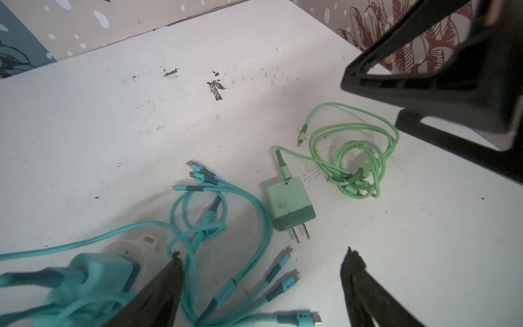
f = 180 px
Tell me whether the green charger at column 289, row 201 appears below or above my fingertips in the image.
above
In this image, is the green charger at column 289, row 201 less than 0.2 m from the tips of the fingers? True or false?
true
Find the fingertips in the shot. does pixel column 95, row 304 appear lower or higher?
lower
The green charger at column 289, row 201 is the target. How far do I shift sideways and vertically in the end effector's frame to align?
right by 0.033 m, then down by 0.035 m
